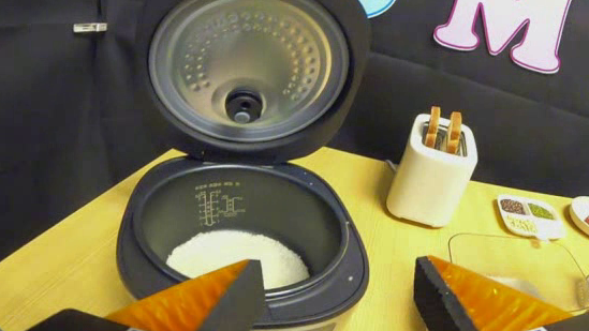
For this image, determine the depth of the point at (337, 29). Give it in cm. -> Roughly 29.4 cm.
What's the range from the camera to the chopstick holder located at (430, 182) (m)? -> 0.536 m, roughly.
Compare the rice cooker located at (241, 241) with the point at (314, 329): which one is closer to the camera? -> Looks like the point at (314, 329).
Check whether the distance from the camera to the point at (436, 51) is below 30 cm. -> no
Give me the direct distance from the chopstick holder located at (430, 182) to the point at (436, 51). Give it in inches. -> 14.9 in or so.
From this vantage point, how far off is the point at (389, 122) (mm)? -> Roughly 791 mm.
